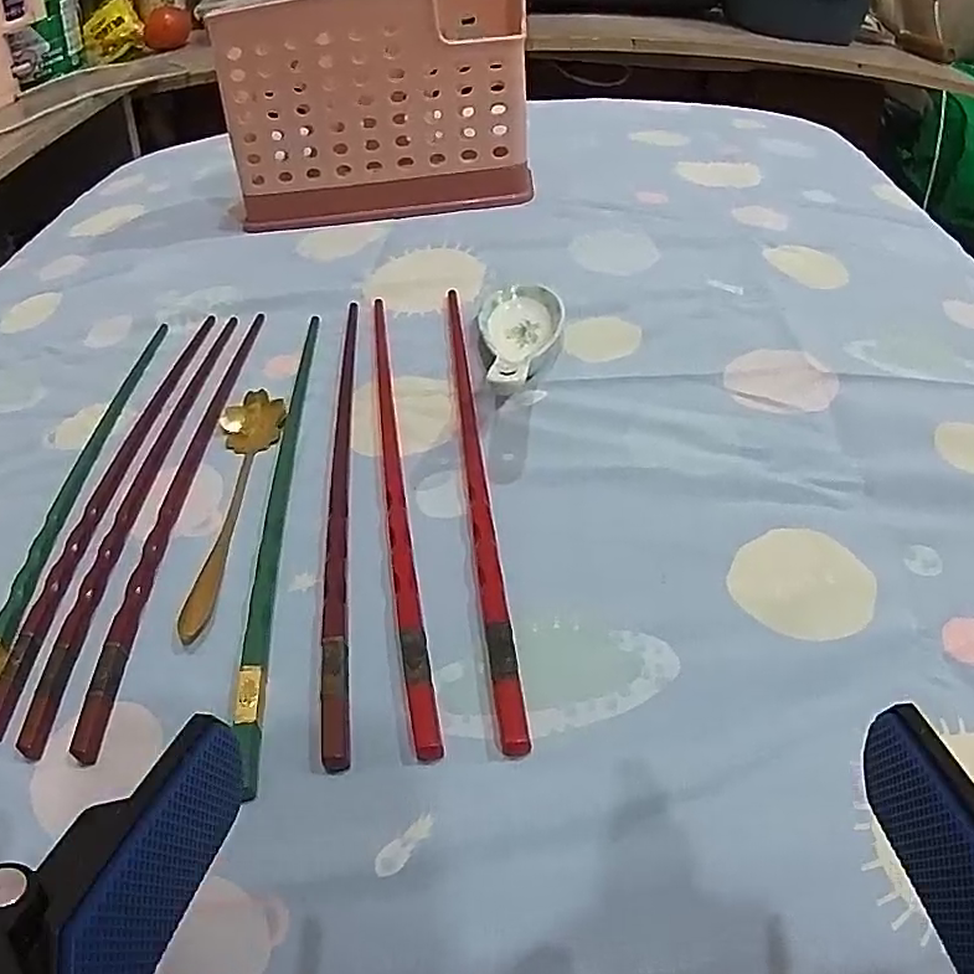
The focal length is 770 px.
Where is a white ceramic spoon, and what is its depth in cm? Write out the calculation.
Location: (516, 326)
Edge pixels: (481, 344), (560, 331)
Apparent size = √((560 − 481)² + (344 − 331)²) = 80 px
Physical size ≈ 3.5 cm
Distance = focal length × physical size / apparent size = 770 × 3.5 / 80 = 33.7 cm
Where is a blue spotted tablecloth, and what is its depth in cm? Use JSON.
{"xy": [802, 482], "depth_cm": 26.4}
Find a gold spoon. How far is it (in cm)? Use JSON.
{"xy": [228, 519], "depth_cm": 25.6}
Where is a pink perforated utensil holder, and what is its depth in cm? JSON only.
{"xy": [371, 103], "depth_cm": 39.3}
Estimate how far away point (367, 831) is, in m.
0.175
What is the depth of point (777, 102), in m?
0.913
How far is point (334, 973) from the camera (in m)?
0.148
